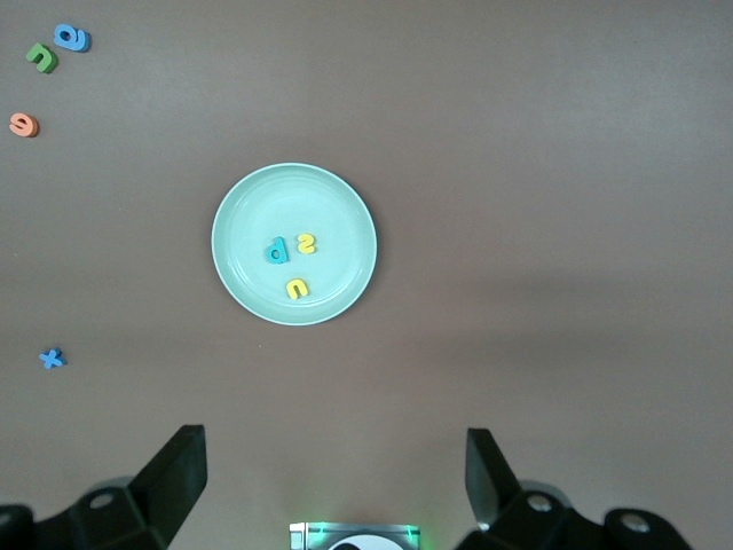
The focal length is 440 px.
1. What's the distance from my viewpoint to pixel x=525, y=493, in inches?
4.3 inches
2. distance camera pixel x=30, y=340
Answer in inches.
23.2 inches
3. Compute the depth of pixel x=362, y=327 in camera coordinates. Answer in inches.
23.0 inches
